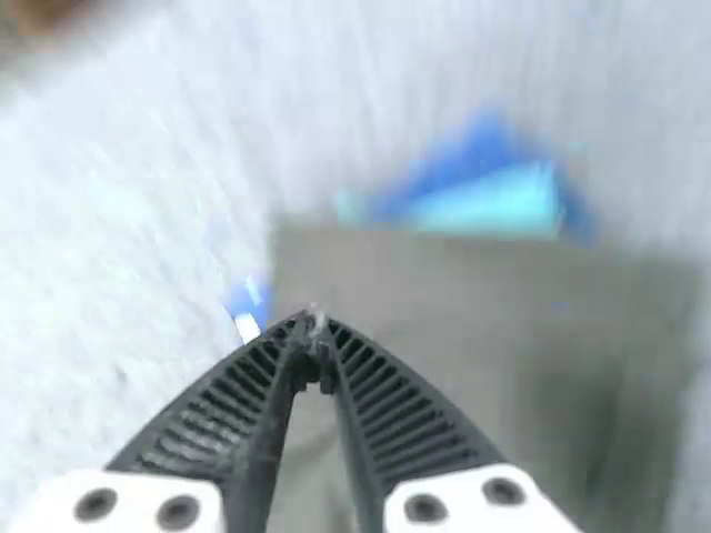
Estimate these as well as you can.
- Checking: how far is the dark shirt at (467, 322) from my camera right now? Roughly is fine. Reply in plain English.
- Seen from the camera, the dark shirt at (467, 322) lies at a depth of 25cm.
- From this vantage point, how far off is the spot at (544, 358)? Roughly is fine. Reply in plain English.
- The z-distance from the camera to the spot at (544, 358) is 24cm.
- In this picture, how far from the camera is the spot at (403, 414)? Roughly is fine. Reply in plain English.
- The estimated depth of the spot at (403, 414) from the camera is 10cm.
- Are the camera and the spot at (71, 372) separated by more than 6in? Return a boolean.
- true
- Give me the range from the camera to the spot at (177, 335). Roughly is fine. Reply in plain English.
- The spot at (177, 335) lies at roughly 30cm from the camera.
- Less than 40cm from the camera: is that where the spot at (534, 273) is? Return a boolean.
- true
